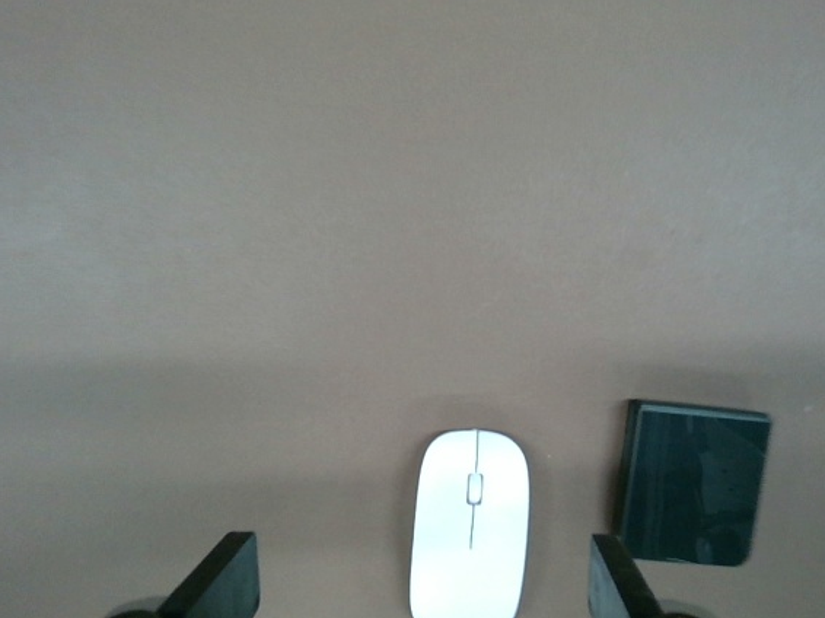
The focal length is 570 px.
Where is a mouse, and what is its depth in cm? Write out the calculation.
Location: (472, 493)
Opposite edges: (415, 529), (527, 537)
Size in pixels = sqrt((527 - 415)^2 + (537 - 529)^2) = 112 px
Physical size ≈ 5.6 cm
Depth = focal length * physical size / size in pixels = 570 * 5.6 / 112 = 28.5 cm
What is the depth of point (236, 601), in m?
0.137
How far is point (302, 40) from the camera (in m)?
0.275
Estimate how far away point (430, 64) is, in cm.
27.9
